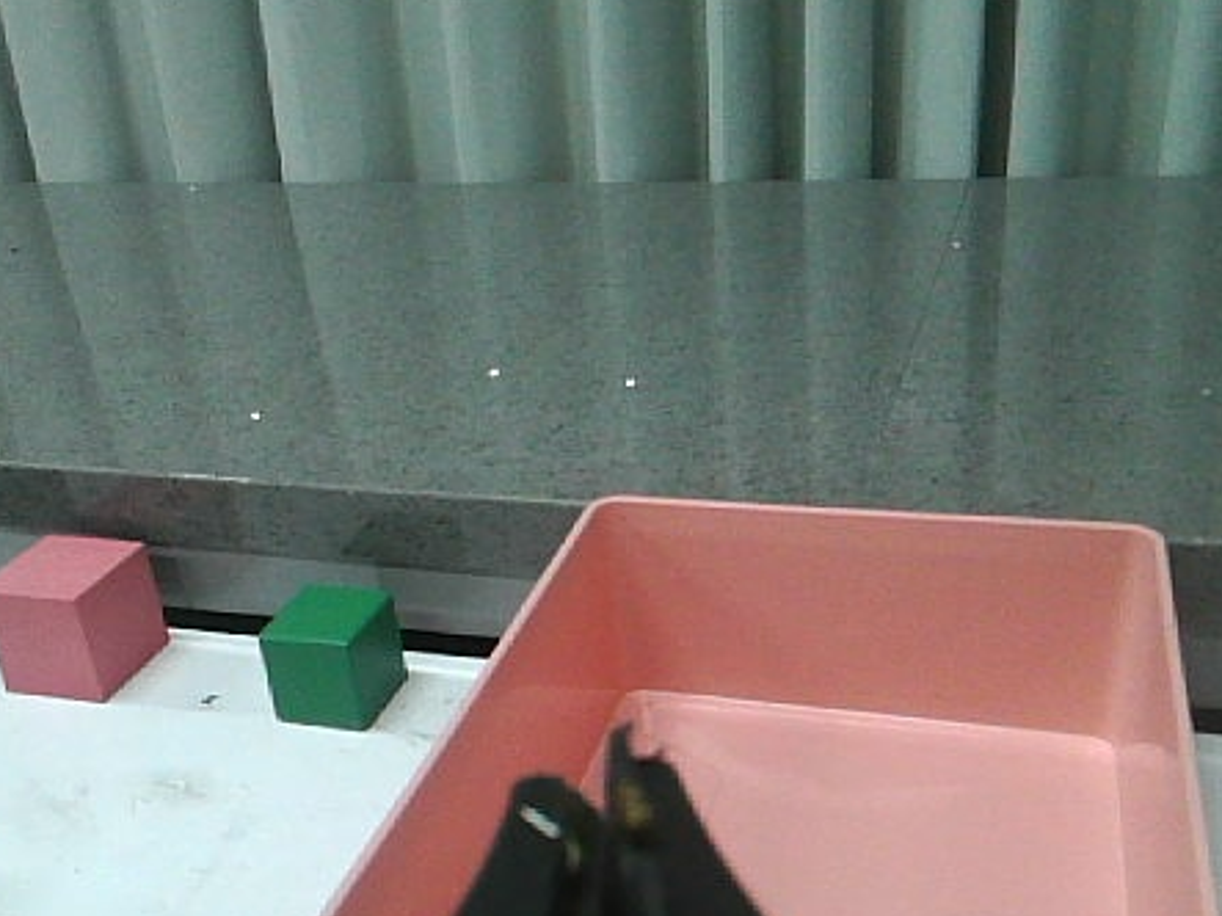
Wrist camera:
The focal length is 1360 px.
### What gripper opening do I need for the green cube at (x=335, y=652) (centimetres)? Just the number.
6.5

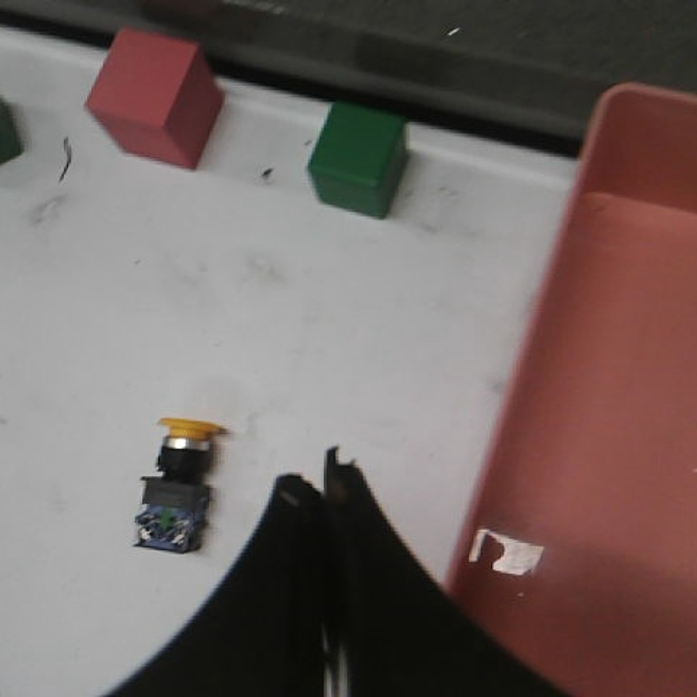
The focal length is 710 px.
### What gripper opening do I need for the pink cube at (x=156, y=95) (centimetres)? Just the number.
8.2

